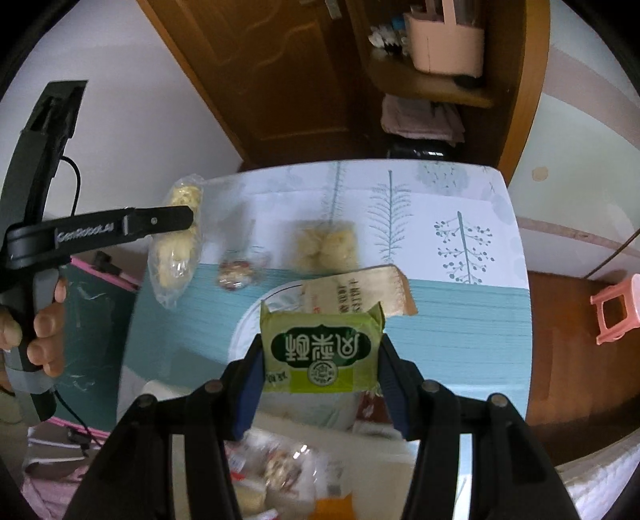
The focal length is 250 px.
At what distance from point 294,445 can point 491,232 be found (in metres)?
0.362

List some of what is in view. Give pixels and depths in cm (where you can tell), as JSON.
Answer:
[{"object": "pink stool", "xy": [616, 316]}, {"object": "white plate", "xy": [244, 332], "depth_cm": 31.1}]

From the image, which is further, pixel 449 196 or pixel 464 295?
pixel 449 196

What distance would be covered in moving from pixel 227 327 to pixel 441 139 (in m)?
0.797

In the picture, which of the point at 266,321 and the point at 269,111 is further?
the point at 269,111

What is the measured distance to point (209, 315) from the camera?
0.337m

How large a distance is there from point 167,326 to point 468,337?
0.444 m

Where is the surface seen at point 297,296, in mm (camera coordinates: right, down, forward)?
(-30, 27, 310)

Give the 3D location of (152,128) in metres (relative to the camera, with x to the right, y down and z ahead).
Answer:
(-0.759, -0.662, 0.754)

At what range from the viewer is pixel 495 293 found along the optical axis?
242 mm

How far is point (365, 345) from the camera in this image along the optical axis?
106mm

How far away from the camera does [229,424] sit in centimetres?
6.5

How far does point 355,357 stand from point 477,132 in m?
0.710

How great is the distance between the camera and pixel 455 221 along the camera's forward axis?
29.1 centimetres

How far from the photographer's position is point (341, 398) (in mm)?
248

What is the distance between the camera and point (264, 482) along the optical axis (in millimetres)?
187

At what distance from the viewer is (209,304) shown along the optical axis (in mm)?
344

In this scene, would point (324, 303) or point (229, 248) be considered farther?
point (229, 248)
